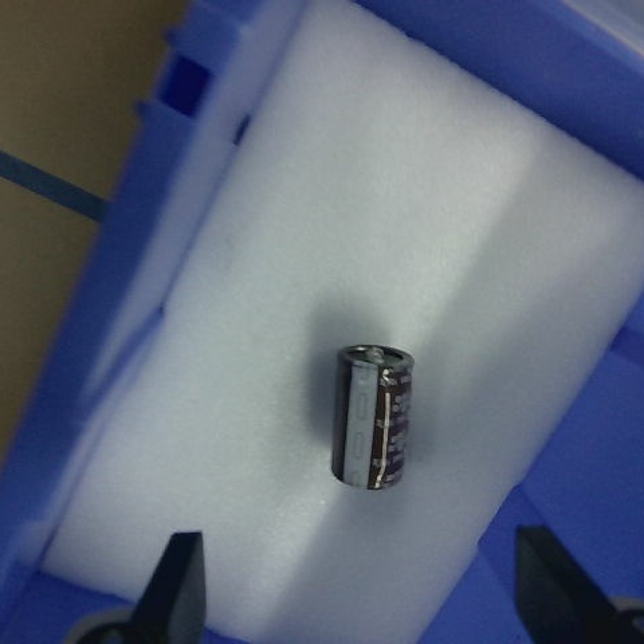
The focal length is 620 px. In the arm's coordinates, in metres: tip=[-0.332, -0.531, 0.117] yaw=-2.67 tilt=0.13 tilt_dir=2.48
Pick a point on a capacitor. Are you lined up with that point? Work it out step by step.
Capacitor: pixel (374, 374)
Going straight down, the gripper lands at: (323, 399)
Error right in the picture: about 0.019 m
Error up in the picture: about 0.018 m
Picture right, in the arm's axes = (cos(yaw), sin(yaw)) = (cos(-2.67), sin(-2.67)) = (-0.891, -0.454)
Picture up, in the arm's axes = (-sin(yaw), cos(yaw)) = (0.454, -0.891)
Move = error right * picture right + error up * picture up = 0.019 * (-0.891, -0.454) + 0.018 * (0.454, -0.891) = (-0.009, -0.025) m
New position = tip + move = (-0.332, -0.531) + (-0.009, -0.025) = (-0.341, -0.556) m
Distance to move = sqrt((-0.009)^2 + (-0.025)^2) = 0.027 m
Lined up (within 0.02 m)? 0.027 >= 0.02, so no
